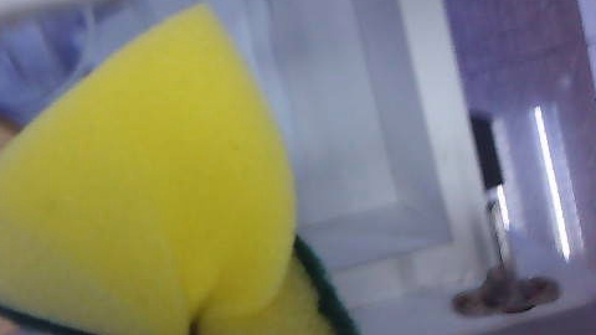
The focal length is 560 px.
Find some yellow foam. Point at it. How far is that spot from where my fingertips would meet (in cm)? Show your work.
Where the fingertips would meet: at (163, 328), depth ≈ 9.6 cm
Yellow foam: at (132, 216), depth ≈ 9.8 cm
Forward = object depth - fingertip depth = 9.8 - 9.6 = 0.2 cm
Right of the fingertips ≈ -0.6 cm
Down from the fingertips ≈ -1.8 cm
Straight-line distance = sqrt(forward^2 + right^2 + down^2) = sqrt(0.2^2 + (-0.6)^2 + (-1.8)^2) = 1.9 cm
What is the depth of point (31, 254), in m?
0.091
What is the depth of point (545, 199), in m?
0.941
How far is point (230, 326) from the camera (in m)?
0.092
